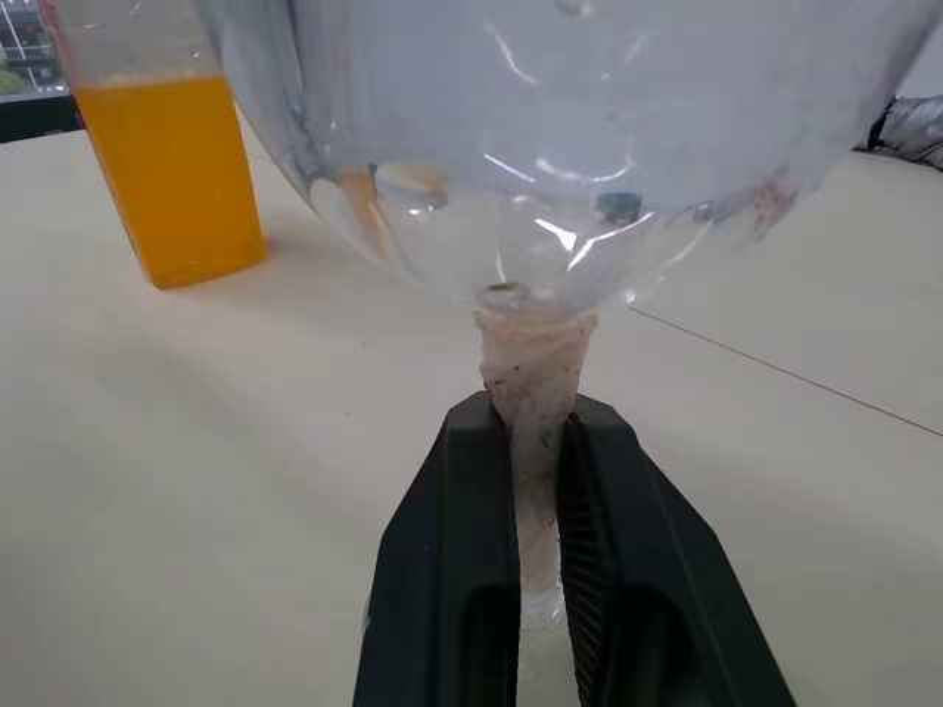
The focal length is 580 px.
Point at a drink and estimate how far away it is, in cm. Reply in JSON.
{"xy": [179, 239], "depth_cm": 25.6}
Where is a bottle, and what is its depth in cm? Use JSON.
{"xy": [145, 80], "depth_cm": 22.8}
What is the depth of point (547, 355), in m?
0.075
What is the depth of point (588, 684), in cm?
7.2
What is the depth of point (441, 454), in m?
0.073
